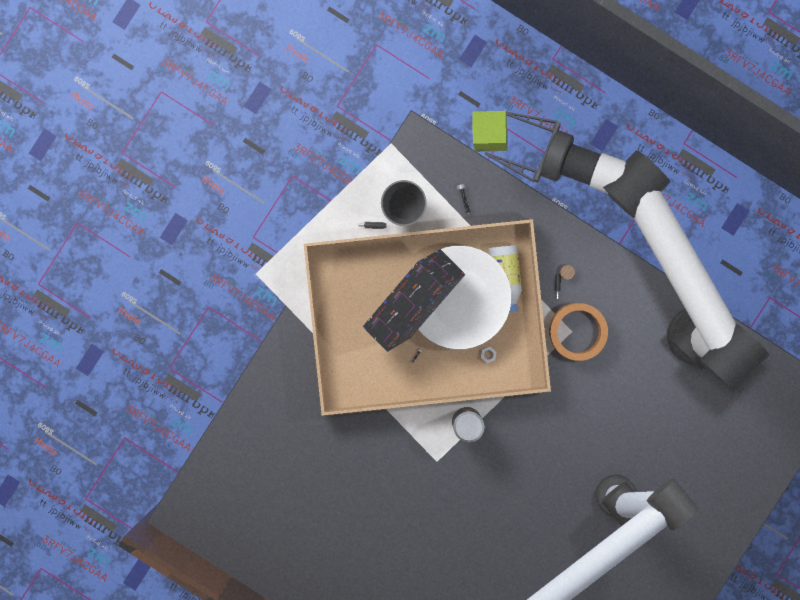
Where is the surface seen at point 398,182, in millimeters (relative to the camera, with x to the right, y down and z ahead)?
(-3, -202, 3898)

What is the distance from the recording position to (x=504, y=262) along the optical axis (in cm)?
395.3

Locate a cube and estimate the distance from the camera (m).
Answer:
(490, 131), 3.783 m

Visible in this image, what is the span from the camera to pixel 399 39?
467.9cm

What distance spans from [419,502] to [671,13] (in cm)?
127.1

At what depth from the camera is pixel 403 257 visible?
400.4cm

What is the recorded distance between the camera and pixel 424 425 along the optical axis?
401.2 cm

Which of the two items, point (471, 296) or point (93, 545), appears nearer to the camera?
point (471, 296)

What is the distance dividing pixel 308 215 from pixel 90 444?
65.5 centimetres

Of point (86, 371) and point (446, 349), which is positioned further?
point (86, 371)

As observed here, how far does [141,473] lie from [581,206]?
3.494 feet

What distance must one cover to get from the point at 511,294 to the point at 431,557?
0.49 meters

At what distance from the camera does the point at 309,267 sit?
12.978 ft

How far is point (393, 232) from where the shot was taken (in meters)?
4.01

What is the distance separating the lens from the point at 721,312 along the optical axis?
371.7 centimetres

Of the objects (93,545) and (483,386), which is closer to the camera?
(483,386)

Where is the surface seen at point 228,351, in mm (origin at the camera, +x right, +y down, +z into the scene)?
(-355, 107, 4691)

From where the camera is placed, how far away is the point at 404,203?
4.00 m
